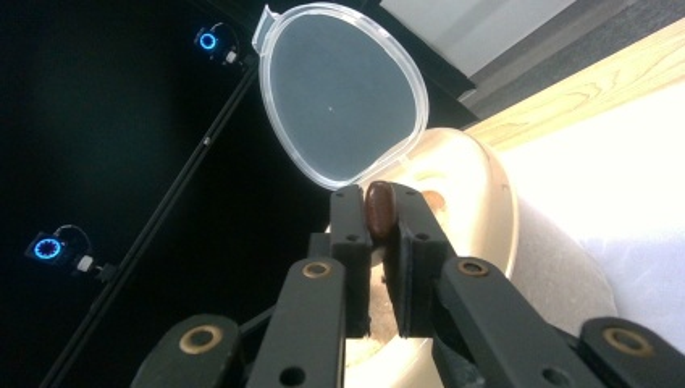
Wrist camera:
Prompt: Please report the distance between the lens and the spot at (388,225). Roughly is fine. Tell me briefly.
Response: Roughly 92 mm.

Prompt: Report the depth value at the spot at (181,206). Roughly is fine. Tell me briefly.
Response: Roughly 1169 mm.

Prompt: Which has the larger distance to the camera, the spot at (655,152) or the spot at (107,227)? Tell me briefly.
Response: I'd go with the spot at (107,227).

